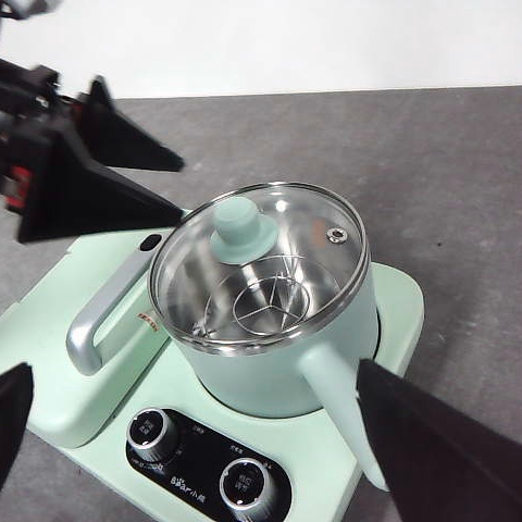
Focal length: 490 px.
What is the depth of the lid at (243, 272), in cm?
33.6
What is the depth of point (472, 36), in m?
0.608
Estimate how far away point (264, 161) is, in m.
0.687
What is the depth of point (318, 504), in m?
0.301
